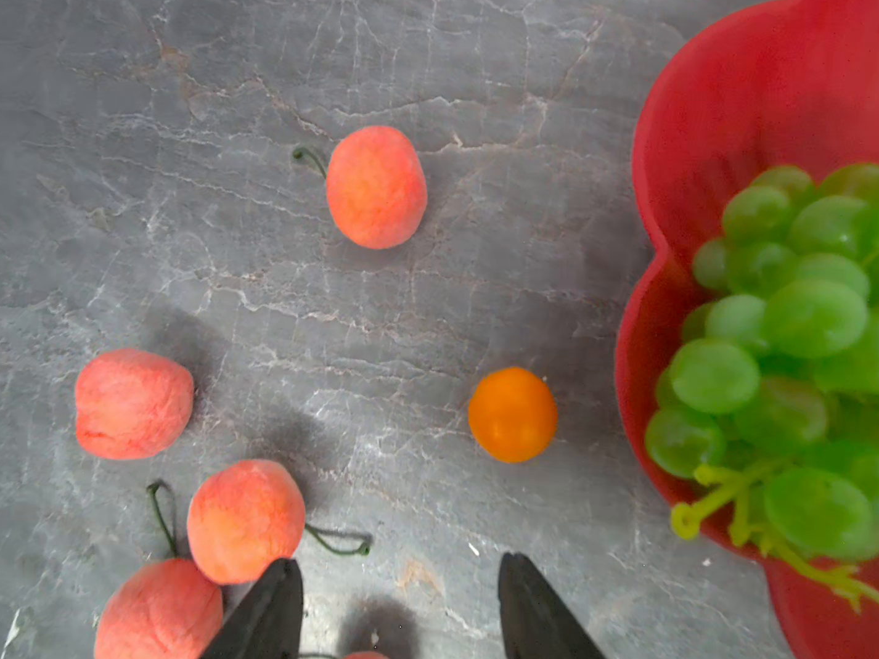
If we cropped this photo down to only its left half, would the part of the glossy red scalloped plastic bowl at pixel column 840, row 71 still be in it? no
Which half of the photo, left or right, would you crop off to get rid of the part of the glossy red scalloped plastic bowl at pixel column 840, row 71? right
